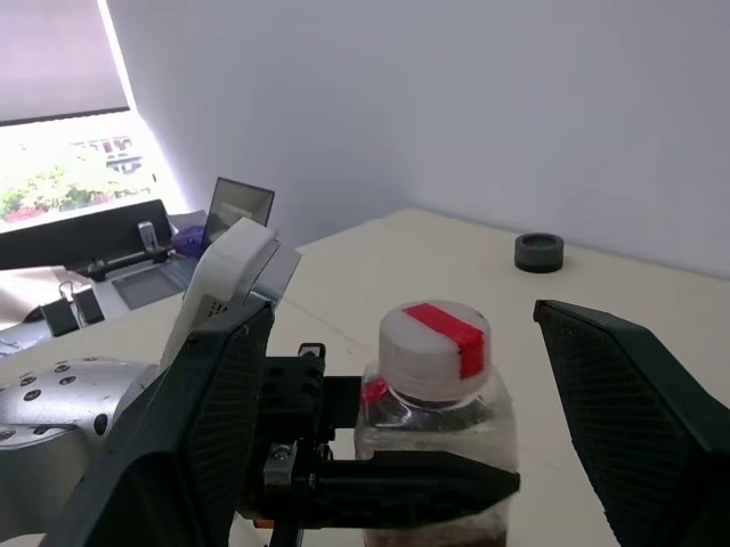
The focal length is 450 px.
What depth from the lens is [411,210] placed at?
86.8cm

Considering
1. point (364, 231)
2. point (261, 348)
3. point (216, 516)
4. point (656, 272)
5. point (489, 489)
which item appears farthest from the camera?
point (364, 231)

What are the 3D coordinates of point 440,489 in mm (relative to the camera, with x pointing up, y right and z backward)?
(-64, 24, -131)

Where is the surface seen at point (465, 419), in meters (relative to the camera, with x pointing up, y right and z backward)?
(-0.045, 0.033, -0.138)

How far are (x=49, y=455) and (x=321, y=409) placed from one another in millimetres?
105

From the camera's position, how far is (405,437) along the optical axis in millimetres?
142

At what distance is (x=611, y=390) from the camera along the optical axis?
0.07 m

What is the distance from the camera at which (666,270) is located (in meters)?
0.55

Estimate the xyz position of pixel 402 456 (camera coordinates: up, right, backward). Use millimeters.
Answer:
(-57, 13, -140)

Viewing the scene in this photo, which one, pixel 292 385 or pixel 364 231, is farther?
pixel 364 231

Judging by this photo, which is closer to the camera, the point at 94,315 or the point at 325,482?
the point at 325,482

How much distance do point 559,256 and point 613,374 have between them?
1.835 ft

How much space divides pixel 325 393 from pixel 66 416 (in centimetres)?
10.4

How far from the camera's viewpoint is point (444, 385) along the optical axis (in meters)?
0.13

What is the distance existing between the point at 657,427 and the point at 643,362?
0.01 m

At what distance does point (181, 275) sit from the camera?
0.96 meters

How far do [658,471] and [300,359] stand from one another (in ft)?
0.42

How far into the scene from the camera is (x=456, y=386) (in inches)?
5.28

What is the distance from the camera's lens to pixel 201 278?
142 mm

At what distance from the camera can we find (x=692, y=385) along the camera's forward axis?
0.07 meters

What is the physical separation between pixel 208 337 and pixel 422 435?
8.9cm

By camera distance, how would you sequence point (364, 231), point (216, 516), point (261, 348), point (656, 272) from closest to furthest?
point (216, 516) → point (261, 348) → point (656, 272) → point (364, 231)
